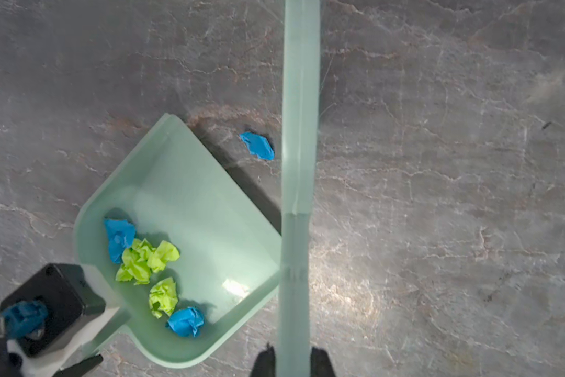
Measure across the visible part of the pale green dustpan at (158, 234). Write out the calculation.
Physical size ≈ 15.6 cm
Edge pixels: (108, 178), (241, 325)
Size in the image = √((241 - 108)² + (325 - 178)²) = 198 px
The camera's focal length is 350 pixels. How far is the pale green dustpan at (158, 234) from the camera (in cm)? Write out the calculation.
Depth = focal length × physical size / size in the image = 350 × 15.6 / 198 = 27.6 cm
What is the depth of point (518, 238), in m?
0.236
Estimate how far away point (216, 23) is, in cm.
25.6
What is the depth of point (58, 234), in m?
0.326
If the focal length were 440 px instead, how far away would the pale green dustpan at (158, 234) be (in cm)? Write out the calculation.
Depth = focal length × physical size / size in the image = 440 × 15.6 / 198 = 34.7 cm
